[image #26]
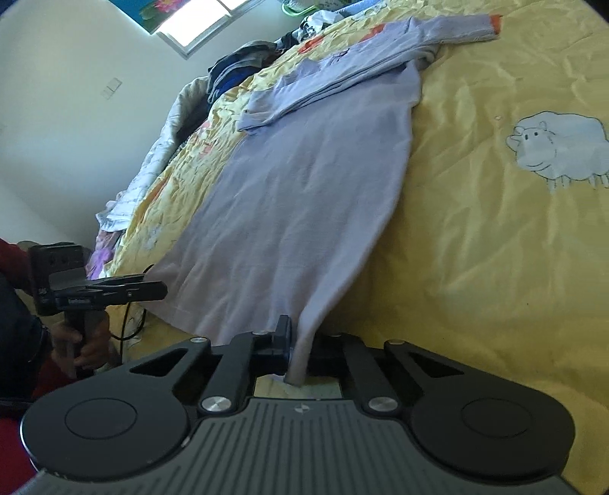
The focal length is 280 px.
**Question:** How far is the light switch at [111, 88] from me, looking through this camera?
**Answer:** 155.2 cm from the camera.

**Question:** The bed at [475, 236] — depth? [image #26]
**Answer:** It's 12.4 cm away.

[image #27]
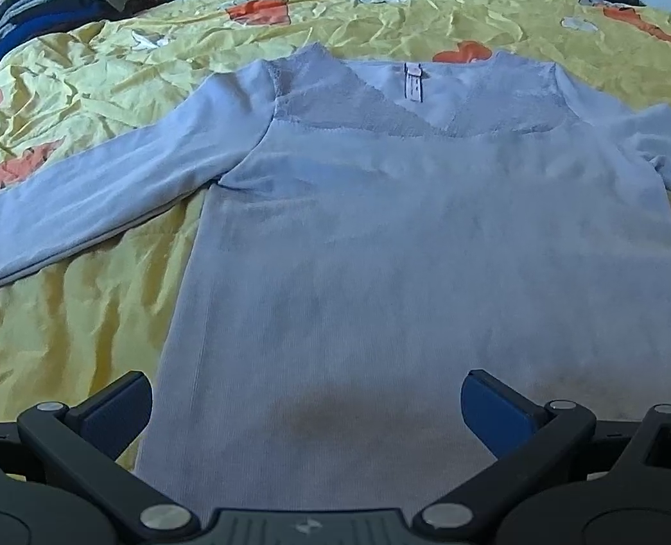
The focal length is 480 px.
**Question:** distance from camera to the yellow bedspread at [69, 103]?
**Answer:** Roughly 40.6 cm from the viewpoint.

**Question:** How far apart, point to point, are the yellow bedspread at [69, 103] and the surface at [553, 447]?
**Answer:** Looks like 49.1 cm.

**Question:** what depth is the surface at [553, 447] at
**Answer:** 7.7 cm from the camera.

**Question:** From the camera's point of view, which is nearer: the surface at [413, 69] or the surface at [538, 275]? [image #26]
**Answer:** The surface at [538, 275] is closer.

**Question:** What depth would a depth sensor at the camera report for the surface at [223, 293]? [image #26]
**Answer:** I'd say 21.6 cm.

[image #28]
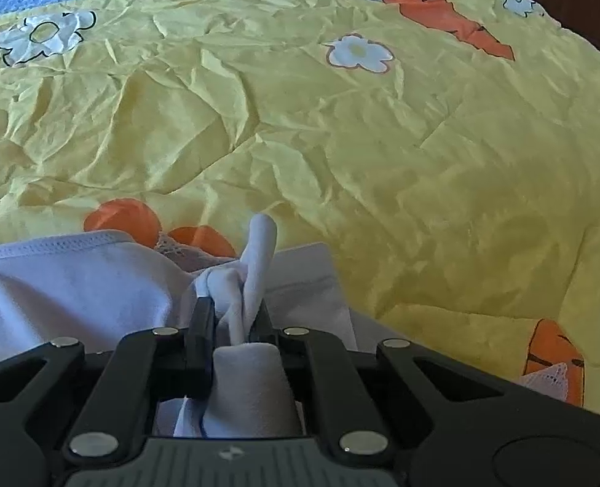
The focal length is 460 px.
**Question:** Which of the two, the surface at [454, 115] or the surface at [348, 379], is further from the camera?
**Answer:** That would be the surface at [454, 115].

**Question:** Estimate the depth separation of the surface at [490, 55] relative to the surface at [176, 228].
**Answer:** Depth difference is 18.2 cm.

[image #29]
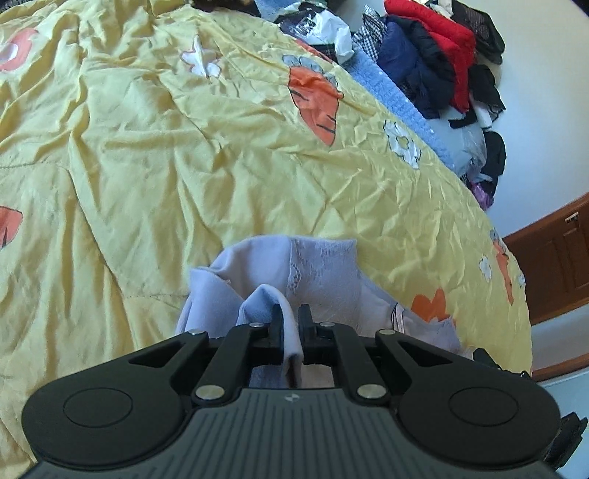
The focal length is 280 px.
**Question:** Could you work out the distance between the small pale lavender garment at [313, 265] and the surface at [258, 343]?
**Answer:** About 11.9 cm apart.

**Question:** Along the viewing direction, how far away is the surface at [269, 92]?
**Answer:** Estimated at 27.0 cm.

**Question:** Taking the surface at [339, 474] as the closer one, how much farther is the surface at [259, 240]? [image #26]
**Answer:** by 19.9 cm

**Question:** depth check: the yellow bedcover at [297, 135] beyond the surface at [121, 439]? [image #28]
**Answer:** yep

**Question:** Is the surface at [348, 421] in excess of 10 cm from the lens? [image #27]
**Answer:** yep

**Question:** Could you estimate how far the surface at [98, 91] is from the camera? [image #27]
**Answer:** Approximately 40.6 cm.

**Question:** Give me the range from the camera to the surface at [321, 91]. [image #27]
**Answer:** Its depth is about 36.9 cm.

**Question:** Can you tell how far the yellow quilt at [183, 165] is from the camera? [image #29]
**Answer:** Its depth is about 18.1 cm.

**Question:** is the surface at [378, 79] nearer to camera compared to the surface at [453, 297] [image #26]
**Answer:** nope

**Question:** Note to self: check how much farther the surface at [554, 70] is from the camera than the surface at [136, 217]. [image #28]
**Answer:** 18.7 cm farther.

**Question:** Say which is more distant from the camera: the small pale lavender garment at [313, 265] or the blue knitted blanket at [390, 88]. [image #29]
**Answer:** That's the blue knitted blanket.

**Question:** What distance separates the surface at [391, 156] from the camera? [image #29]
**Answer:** 36.5 cm or so.

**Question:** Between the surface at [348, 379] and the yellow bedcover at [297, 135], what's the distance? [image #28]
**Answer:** It comes to 21.9 cm.

